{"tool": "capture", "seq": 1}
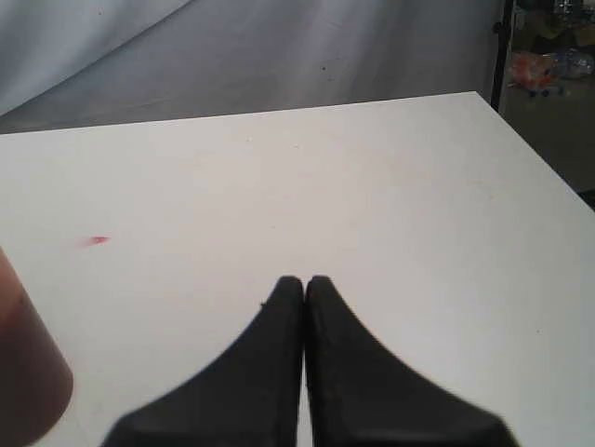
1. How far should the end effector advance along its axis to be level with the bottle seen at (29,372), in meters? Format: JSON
{"answer_m": 0.129}
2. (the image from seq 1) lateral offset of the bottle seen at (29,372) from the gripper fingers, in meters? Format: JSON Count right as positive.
{"right_m": -0.163}
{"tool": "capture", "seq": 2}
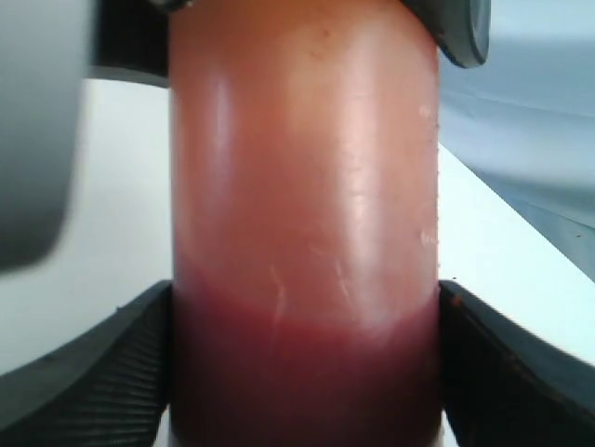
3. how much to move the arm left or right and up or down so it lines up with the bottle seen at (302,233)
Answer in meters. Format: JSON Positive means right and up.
{"right_m": -0.001, "up_m": 0.038}
